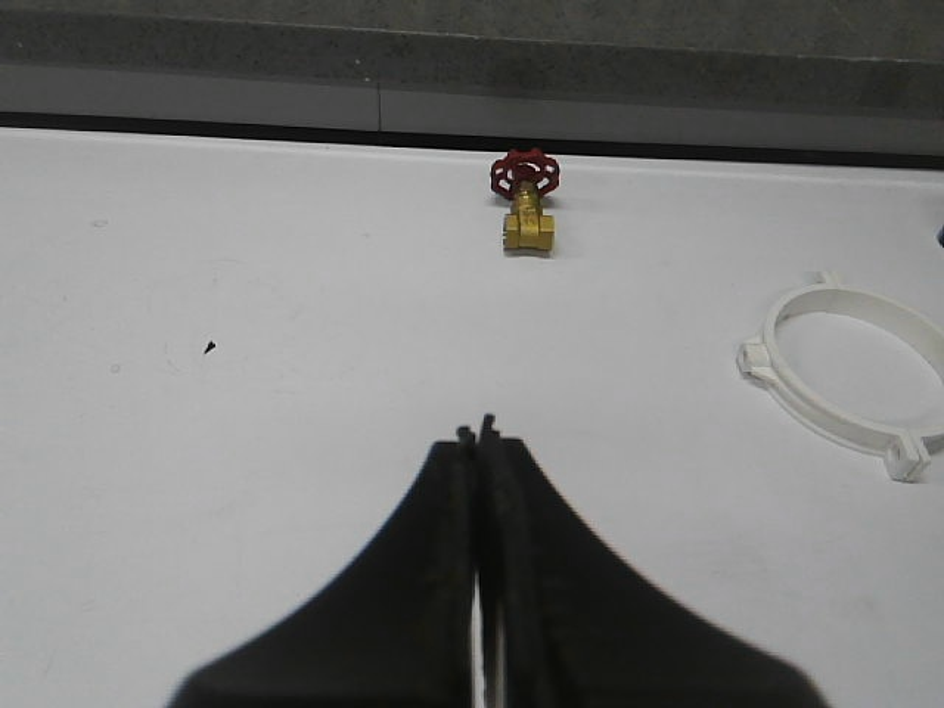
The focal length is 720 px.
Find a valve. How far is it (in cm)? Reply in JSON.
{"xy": [522, 176], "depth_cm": 53.0}
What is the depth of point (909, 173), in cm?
61.3
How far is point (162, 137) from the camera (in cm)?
58.8
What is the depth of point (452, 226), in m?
0.530
